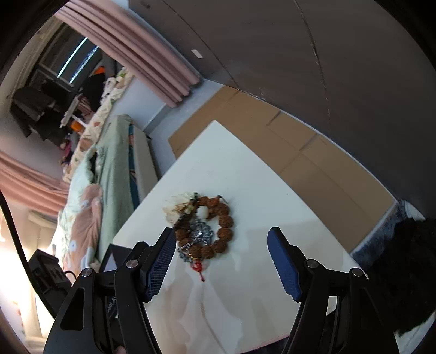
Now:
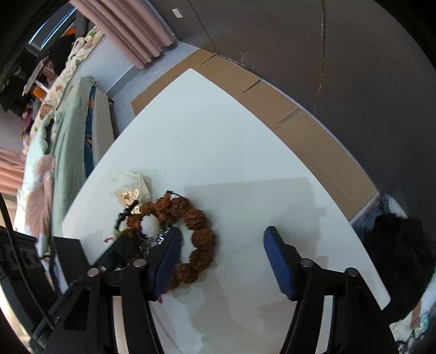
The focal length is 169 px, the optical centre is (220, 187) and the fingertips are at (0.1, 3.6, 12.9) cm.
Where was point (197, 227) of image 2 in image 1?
[223, 226]
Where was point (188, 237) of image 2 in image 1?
[216, 230]
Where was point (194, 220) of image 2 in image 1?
[223, 222]
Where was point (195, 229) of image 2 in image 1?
[222, 227]
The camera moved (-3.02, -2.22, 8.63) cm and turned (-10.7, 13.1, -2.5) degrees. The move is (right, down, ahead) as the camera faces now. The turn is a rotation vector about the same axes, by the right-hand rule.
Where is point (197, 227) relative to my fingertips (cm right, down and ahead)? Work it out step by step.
In image 1: (223, 226)
Lens distortion: small
With the camera's turn undone = (223, 226) rotated by (10.7, -13.1, 2.5) degrees = (183, 193)
Parallax in y = 193 − 227 = -34 px
Pixels from centre = 193 − 187 = 6 px
Depth = (focal length × move down − pixels from centre × move ahead) / parallax = (169 × (-2.22) − 6 × 8.63) / (-34) = (-375.18 − 51.78) / (-34) = -426.96 / (-34) = 12.6 cm
Right of the camera = (x − centre x) × depth / focal length = (197 − 220) × 12.6 / 169 = -1.7 cm
Down from the camera = (y − centre y) × depth / focal length = (227 − 187) × 12.6 / 169 = 3.0 cm
Offset = (right, down, depth) − fingertips = (-1.7, 3.0, 12.6) − (0.1, 3.6, 12.9) = (-1.8, -0.6, -0.3) cm
Between the fingers? yes
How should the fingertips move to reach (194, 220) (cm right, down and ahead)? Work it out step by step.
In image 1: (223, 222)
Lens distortion: small
With the camera's turn undone = (223, 222) rotated by (10.7, -13.1, 2.5) degrees = (183, 190)
Parallax in y = 190 − 220 = -30 px
Pixels from centre = 190 − 187 = 3 px
Depth = (focal length × move down − pixels from centre × move ahead) / parallax = (169 × (-2.22) − 3 × 8.63) / (-30) = (-375.18 − 25.89) / (-30) = -401.07 / (-30) = 13.4 cm
Right of the camera = (x − centre x) × depth / focal length = (194 − 220) × 13.4 / 169 = -2.1 cm
Down from the camera = (y − centre y) × depth / focal length = (220 − 187) × 13.4 / 169 = 2.6 cm
Offset = (right, down, depth) − fingertips = (-2.1, 2.6, 13.4) − (0.1, 3.6, 12.9) = (-2.2, -1.0, 0.5) cm
Between the fingers? maybe
